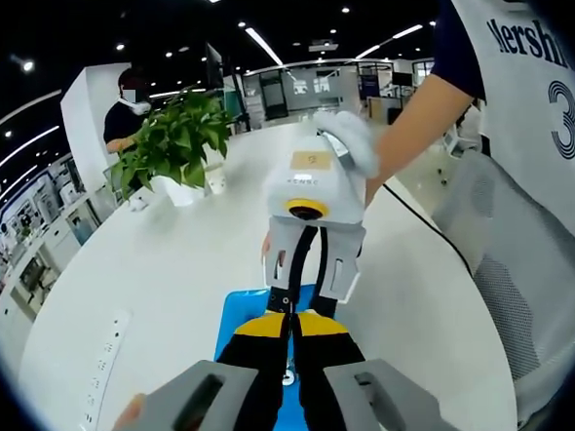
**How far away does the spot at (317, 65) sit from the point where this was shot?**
about 4673 millimeters

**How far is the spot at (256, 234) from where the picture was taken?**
about 411 millimeters

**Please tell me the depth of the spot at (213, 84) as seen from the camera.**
about 1312 millimeters

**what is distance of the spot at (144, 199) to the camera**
about 771 millimeters

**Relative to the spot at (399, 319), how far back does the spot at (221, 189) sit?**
about 416 millimeters

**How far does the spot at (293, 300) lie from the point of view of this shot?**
about 170 millimeters

